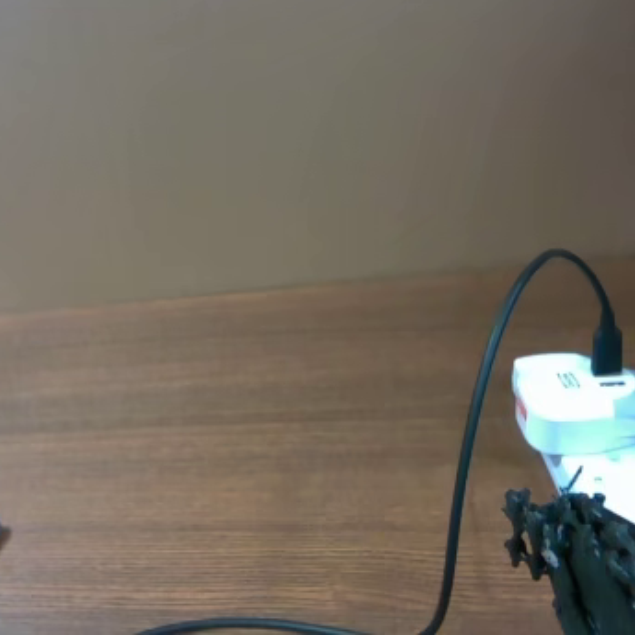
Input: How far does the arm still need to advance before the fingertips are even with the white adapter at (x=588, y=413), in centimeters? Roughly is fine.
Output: 19
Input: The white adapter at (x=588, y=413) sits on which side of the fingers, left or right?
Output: right
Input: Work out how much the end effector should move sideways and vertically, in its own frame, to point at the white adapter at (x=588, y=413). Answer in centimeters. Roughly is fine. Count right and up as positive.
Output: [17, -11]
